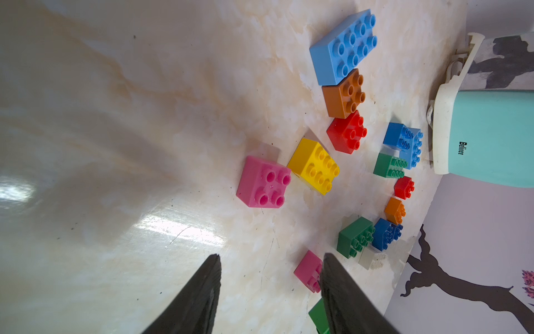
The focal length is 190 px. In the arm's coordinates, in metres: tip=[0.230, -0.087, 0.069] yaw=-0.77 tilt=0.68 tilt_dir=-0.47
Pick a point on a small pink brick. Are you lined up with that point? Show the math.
Small pink brick: at (266, 177)
Spot straight below the gripper: (222, 215)
Gap right in the image ≈ 0.022 m
Gap up in the image ≈ 0.030 m
Image right, in the arm's axes = (cos(yaw), sin(yaw)) = (cos(-0.77), sin(-0.77)) = (0.718, -0.696)
Image up, in the arm's axes = (-sin(yaw), cos(yaw)) = (0.696, 0.718)
Move = gap right · image right + gap up · image up = 0.022 · (0.718, -0.696) + 0.030 · (0.696, 0.718) = (0.037, 0.006) m
Target = tip + move = (0.230, -0.087) + (0.037, 0.006) = (0.267, -0.081) m
Distance to move = √(0.037² + 0.006²) = 0.037 m
Lined up (within 0.02 m)? 0.037 ≥ 0.02, so no
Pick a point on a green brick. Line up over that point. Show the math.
Green brick: at (355, 237)
Spot straight below the gripper: (222, 215)
Gap right in the image ≈ 0.182 m
Gap up in the image ≈ -0.093 m
Image right, in the arm's axes = (cos(yaw), sin(yaw)) = (cos(-0.77), sin(-0.77)) = (0.718, -0.696)
Image up, in the arm's axes = (-sin(yaw), cos(yaw)) = (0.696, 0.718)
Move = gap right · image right + gap up · image up = 0.182 · (0.718, -0.696) + (-0.093) · (0.696, 0.718) = (0.066, -0.193) m
Target = tip + move = (0.230, -0.087) + (0.066, -0.193) = (0.296, -0.280) m
Distance to move = √(0.066² + (-0.193)²) = 0.204 m
Lined up before the move (within 0.02 m)? 0.204 ≥ 0.02, so no
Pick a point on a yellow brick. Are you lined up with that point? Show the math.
Yellow brick: at (316, 168)
Spot straight below the gripper: (222, 215)
Gap right in the image ≈ 0.077 m
Gap up in the image ≈ 0.024 m
Image right, in the arm's axes = (cos(yaw), sin(yaw)) = (cos(-0.77), sin(-0.77)) = (0.718, -0.696)
Image up, in the arm's axes = (-sin(yaw), cos(yaw)) = (0.696, 0.718)
Move = gap right · image right + gap up · image up = 0.077 · (0.718, -0.696) + 0.024 · (0.696, 0.718) = (0.072, -0.036) m
Target = tip + move = (0.230, -0.087) + (0.072, -0.036) = (0.302, -0.123) m
Distance to move = √(0.072² + (-0.036)²) = 0.080 m
Lined up (within 0.02 m)? 0.080 ≥ 0.02, so no
